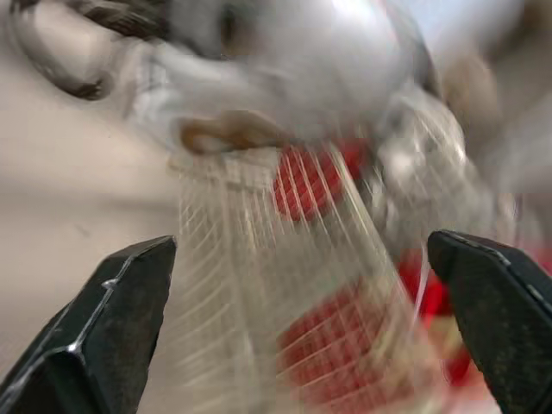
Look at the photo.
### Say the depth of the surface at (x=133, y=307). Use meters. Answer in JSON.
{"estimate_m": 0.073}

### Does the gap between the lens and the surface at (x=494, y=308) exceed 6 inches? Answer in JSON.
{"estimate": false}

